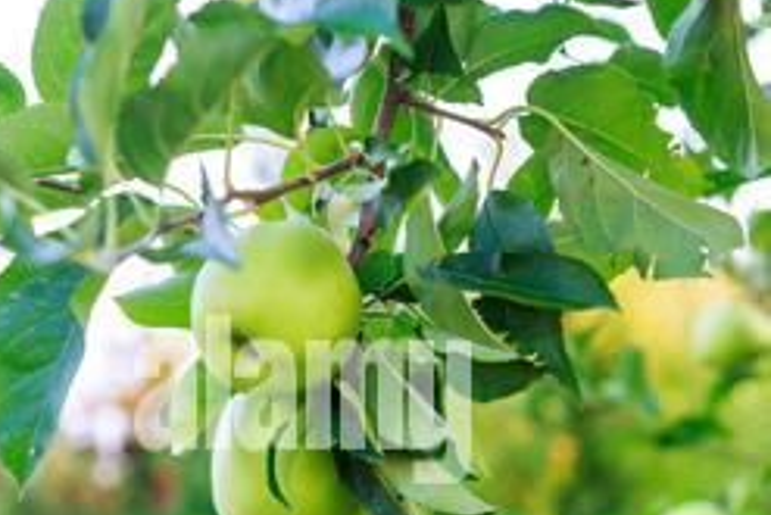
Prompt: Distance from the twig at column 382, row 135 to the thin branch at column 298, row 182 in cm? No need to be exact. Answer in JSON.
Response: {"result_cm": 5}

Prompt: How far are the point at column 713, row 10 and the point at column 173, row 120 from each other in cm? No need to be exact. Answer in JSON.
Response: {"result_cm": 29}

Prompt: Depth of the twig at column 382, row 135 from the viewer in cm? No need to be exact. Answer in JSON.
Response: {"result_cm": 80}

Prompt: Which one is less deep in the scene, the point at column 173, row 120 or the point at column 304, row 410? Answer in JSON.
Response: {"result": "point at column 173, row 120"}

